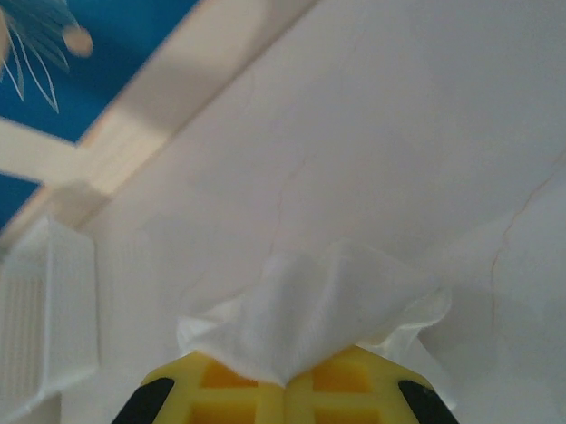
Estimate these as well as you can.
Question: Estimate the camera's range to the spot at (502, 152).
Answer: 33.0 cm.

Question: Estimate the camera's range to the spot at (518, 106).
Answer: 33.1 cm.

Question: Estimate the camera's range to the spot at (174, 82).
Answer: 56.7 cm.

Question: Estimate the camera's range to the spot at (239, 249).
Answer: 50.3 cm.

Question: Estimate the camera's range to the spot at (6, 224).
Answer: 74.2 cm.

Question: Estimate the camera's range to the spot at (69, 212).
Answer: 76.7 cm.

